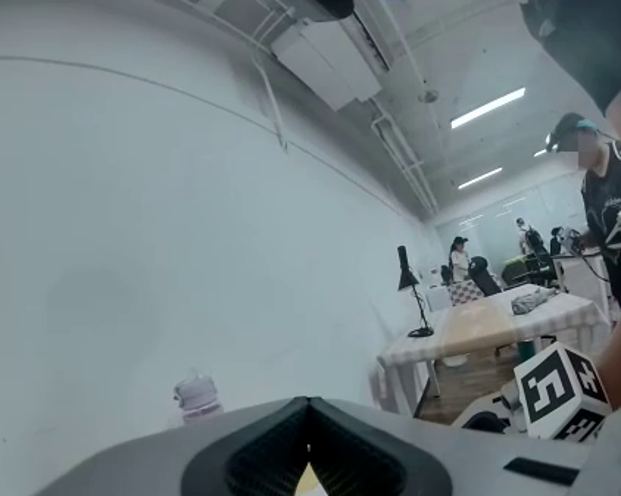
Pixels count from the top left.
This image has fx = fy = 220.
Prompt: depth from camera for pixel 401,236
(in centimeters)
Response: 305.1

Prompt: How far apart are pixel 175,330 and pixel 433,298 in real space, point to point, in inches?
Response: 120.3

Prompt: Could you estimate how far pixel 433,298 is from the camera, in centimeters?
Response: 274.6

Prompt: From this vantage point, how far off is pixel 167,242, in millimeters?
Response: 583

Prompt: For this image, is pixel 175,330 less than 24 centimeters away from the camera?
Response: nope

